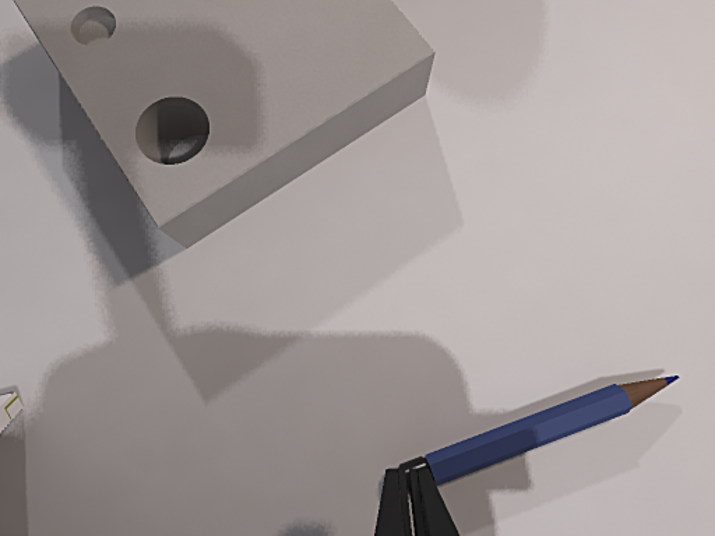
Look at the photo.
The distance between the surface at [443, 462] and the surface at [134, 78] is 0.14 m.
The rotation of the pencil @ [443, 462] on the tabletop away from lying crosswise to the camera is 19°.
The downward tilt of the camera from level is 78°.
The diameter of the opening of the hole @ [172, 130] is 0.02 m.
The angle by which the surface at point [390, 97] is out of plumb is 0°.
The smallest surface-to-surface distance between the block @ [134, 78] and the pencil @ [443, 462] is 0.09 m.
